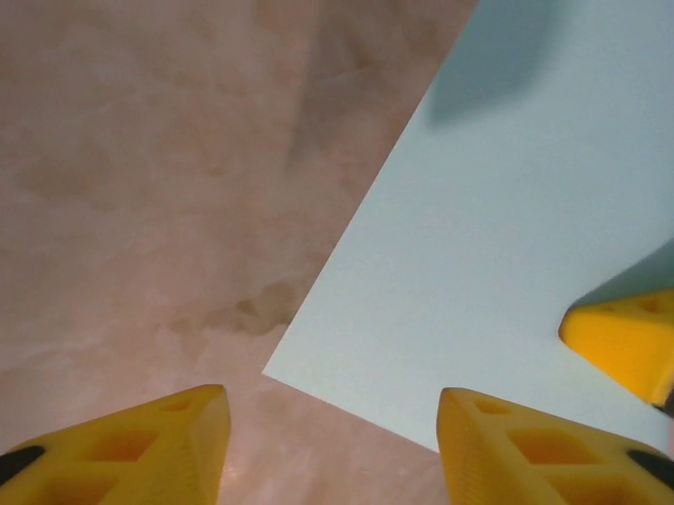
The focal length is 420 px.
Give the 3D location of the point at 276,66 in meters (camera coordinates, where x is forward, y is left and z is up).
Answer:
(0.239, 0.031, 0.110)

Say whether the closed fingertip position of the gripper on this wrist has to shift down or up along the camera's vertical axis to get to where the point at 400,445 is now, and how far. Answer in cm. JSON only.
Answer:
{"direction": "down", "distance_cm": 10.7}

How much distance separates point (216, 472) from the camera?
3.42 inches

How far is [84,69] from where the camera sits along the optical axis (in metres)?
0.16

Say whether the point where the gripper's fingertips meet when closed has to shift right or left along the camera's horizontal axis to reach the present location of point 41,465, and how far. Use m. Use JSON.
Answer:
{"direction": "left", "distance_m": 0.043}

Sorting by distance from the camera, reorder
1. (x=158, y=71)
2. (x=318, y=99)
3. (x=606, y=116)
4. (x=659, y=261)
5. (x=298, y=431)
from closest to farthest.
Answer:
(x=606, y=116)
(x=659, y=261)
(x=158, y=71)
(x=298, y=431)
(x=318, y=99)

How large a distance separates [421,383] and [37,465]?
0.468 feet

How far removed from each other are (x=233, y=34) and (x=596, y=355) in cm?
22.6

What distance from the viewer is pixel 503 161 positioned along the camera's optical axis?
0.458ft

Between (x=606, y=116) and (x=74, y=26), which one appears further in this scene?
(x=74, y=26)

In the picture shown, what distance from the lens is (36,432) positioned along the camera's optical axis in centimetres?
14.4

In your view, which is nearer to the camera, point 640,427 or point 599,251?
point 599,251

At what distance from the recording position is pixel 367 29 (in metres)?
0.31

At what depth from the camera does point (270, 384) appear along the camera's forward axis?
22.1 centimetres

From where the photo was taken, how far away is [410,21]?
35.7 centimetres

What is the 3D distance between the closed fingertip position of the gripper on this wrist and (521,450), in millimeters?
39

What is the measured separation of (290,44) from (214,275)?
0.15 metres

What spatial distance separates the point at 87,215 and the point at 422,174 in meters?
0.13

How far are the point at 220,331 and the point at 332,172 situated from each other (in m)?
0.13

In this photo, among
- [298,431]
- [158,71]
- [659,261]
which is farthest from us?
[298,431]

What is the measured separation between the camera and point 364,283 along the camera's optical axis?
0.513ft

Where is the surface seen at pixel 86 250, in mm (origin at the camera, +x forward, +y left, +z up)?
(160, 95, 2)

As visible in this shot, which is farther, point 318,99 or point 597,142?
point 318,99

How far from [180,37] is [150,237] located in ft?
0.32

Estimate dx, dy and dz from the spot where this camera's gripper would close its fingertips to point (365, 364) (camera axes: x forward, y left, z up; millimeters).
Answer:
(76, -14, -10)

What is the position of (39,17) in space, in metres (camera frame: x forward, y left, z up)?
(0.153, 0.108, 0.089)

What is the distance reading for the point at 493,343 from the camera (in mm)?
168
